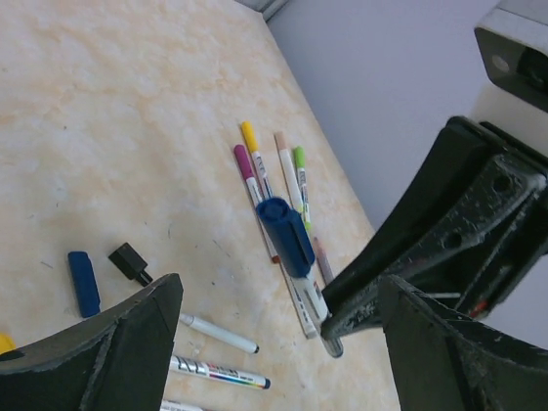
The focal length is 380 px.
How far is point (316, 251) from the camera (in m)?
0.48
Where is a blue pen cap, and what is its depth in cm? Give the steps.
Location: (283, 224)
Edge pixels: (273, 244), (305, 228)
Size in the image = sqrt((305 - 273)^2 + (244 - 228)^2) = 36 px
Actual size ≈ 1.3 cm
Depth = focal length * actual size / size in the image = 380 * 1.3 / 36 = 13.7 cm
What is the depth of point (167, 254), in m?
0.31
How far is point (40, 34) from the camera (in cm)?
29.9
